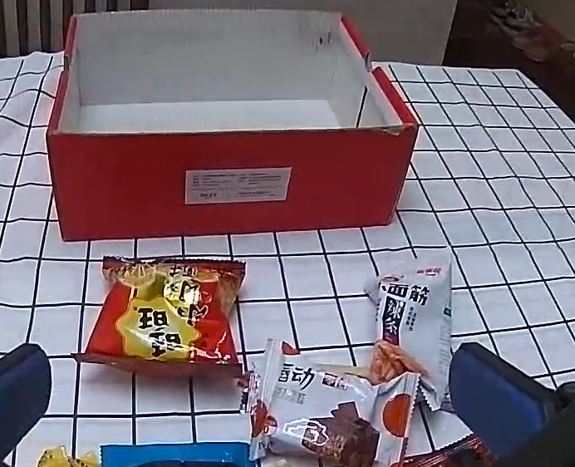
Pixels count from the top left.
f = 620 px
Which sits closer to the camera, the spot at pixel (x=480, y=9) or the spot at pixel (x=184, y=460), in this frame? The spot at pixel (x=184, y=460) is closer.
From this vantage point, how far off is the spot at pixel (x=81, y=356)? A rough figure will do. It's roughly 378 mm from the lens.
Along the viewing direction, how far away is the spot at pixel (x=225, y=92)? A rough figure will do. Maybe 646 mm.
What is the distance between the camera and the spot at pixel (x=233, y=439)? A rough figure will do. The camera is 376 mm from the spot at pixel (x=233, y=439).
